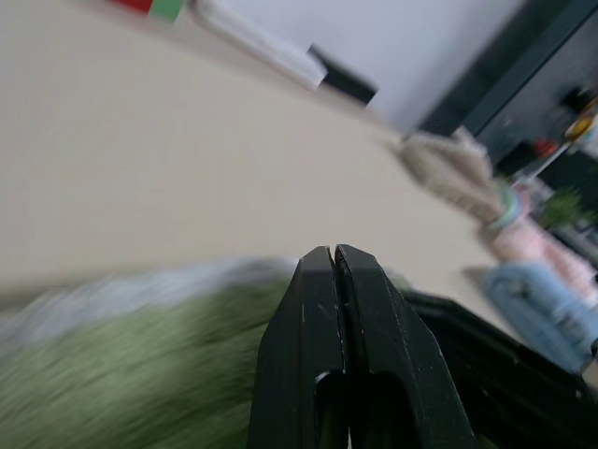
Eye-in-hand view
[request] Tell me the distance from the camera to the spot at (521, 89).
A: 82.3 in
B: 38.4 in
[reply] B: 38.4 in
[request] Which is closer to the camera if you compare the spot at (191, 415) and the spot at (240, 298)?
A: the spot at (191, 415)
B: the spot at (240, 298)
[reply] A: the spot at (191, 415)
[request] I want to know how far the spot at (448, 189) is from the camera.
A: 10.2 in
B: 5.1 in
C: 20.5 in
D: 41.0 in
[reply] C: 20.5 in
